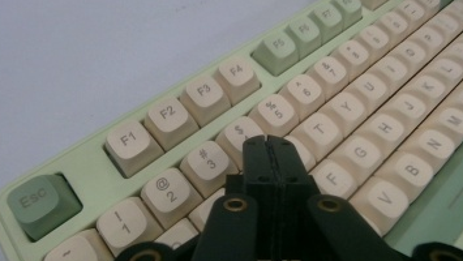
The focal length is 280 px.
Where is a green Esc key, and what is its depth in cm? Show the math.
Position in the image: (43, 202)
Edge pixels: (28, 181), (58, 225)
Span in pixels = √((58 − 28)² + (225 − 181)²) = 53 px
Actual span ≈ 1.9 cm
Depth = focal length × actual span / span in pixels = 280 × 1.9 / 53 = 10.0 cm
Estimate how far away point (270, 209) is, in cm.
7.5
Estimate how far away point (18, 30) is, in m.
0.205
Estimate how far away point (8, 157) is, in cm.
15.1
